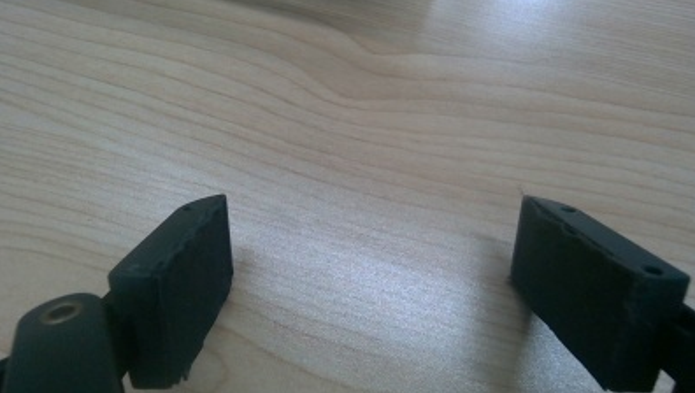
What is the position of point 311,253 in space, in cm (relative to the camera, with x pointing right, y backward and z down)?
(-1.0, -10.7, 1.6)

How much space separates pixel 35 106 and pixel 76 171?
0.036m

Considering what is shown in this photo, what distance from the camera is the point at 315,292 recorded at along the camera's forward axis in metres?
0.102

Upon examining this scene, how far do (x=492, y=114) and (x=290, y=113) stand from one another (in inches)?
2.75

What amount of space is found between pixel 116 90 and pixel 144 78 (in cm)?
1.1

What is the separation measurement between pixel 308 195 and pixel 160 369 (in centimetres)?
6.4

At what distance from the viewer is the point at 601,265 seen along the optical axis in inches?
2.59

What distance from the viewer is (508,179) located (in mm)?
121

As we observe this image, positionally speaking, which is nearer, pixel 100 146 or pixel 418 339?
pixel 418 339

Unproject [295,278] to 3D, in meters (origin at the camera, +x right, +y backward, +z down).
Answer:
(-0.014, -0.104, 0.022)

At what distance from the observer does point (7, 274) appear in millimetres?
102

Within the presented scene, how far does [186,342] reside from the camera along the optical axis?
0.068 meters

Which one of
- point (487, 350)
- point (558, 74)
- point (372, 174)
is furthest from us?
point (558, 74)

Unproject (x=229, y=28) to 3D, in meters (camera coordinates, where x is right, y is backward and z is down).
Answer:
(-0.048, -0.152, -0.068)

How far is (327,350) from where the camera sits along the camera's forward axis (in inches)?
3.75

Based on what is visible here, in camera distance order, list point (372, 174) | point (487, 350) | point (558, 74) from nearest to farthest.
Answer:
point (487, 350) < point (372, 174) < point (558, 74)

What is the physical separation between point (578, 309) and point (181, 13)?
6.75 inches

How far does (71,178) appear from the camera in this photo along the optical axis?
0.118 m

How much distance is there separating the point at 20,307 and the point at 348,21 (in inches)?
5.70

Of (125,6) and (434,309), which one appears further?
(125,6)

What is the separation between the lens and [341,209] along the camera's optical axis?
0.114 m

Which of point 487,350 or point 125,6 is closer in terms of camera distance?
point 487,350

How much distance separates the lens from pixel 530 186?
4.70 inches
